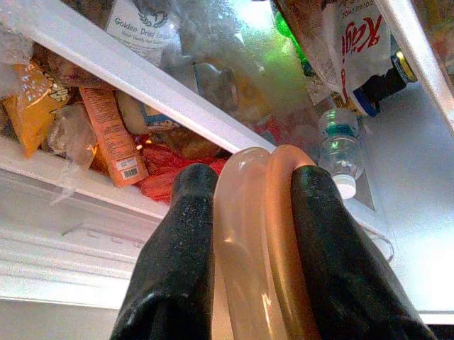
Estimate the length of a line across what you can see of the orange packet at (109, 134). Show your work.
Real size ≈ 3.7 cm
Endpoints: (97, 139), (125, 128)
Size in pixels = sqrt((125 - 97)^2 + (139 - 128)^2) = 30 px
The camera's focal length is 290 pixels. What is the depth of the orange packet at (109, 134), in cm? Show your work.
Depth = focal length * real size / size in pixels = 290 * 3.7 / 30 = 35.8 cm
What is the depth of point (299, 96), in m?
0.450
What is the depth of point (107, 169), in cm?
38.1
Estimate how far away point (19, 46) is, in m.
0.168
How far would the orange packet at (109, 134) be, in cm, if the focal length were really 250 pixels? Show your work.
Depth = focal length * real size / size in pixels = 250 * 3.7 / 30 = 30.8 cm
